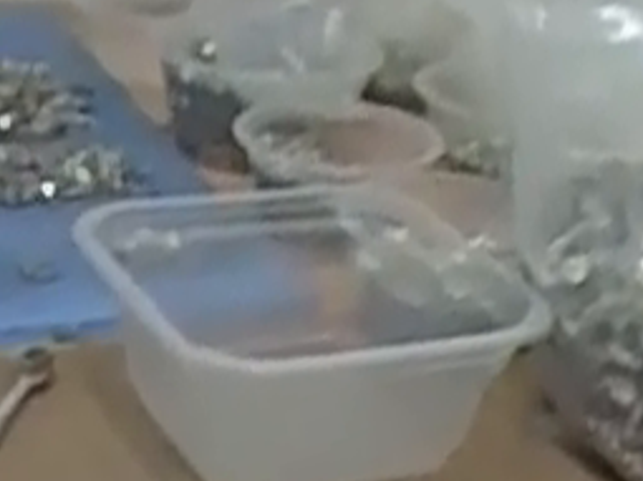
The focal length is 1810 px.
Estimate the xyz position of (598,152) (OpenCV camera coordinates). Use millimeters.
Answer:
(119, -38, 775)

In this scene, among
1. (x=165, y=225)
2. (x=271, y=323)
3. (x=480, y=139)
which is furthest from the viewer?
(x=480, y=139)

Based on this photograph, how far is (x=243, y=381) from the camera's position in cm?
73.1

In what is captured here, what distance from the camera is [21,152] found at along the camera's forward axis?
41.84 inches

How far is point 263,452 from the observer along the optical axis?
0.760 metres

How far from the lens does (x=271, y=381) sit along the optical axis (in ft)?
2.400

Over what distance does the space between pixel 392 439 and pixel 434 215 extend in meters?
0.229

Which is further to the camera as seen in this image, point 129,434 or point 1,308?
point 1,308

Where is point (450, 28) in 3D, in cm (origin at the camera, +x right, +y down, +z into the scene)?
(9.2, -15.2, 129.6)

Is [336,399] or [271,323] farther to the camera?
[271,323]

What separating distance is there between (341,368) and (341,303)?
20.5 centimetres

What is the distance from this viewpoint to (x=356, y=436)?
0.757 m

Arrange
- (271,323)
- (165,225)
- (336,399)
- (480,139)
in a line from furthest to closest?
(480,139)
(271,323)
(165,225)
(336,399)

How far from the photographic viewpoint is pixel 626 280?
76.3 cm

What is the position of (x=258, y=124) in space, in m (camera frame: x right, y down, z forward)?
(-0.036, -0.067, 1.038)

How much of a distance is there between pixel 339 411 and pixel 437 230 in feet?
0.741

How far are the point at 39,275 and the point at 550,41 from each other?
0.303 meters

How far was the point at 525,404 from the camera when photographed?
83.9 cm

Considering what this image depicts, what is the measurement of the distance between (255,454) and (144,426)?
0.053 metres

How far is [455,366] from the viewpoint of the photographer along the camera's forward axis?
29.03 inches

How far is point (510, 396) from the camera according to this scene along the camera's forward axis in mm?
828

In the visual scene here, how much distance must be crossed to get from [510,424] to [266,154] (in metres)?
0.282

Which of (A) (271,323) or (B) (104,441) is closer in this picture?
(B) (104,441)
